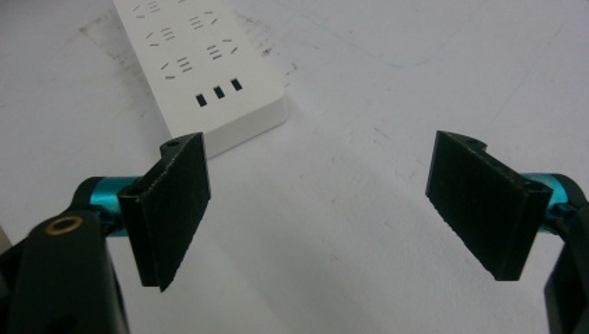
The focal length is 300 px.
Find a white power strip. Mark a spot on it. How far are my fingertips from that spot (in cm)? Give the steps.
Where the fingertips would meet: at (317, 184), depth ≈ 11.2 cm
White power strip: at (217, 89), depth ≈ 22.1 cm
Forward = object depth - fingertip depth = 22.1 - 11.2 = 10.9 cm
Right of the fingertips ≈ -6.5 cm
Down from the fingertips ≈ -6.3 cm
Straight-line distance = √(forward² + right² + down²) = √(10.9² + (-6.5)² + (-6.3)²) = 14.2 cm
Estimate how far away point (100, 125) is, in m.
0.246
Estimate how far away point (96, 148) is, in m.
0.236
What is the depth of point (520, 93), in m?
0.246
